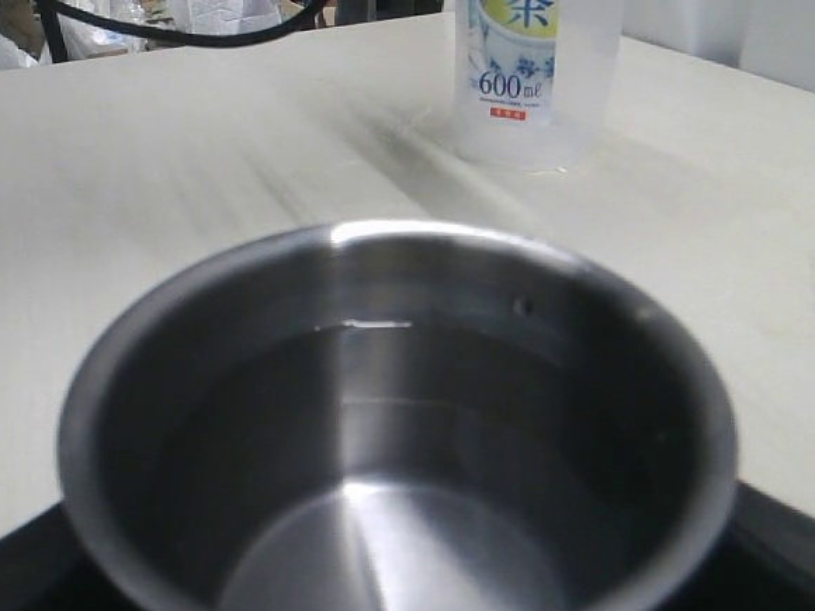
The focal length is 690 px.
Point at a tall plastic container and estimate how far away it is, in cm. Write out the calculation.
Location: (536, 59)
Edges: (455, 85), (610, 85)
Apparent size = 610 - 455 = 155 px
Physical size ≈ 7.1 cm
Depth = focal length · physical size / apparent size = 690 · 7.1 / 155 = 31.6 cm
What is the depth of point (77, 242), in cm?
28.9
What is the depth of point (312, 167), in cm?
34.7
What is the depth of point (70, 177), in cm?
34.5
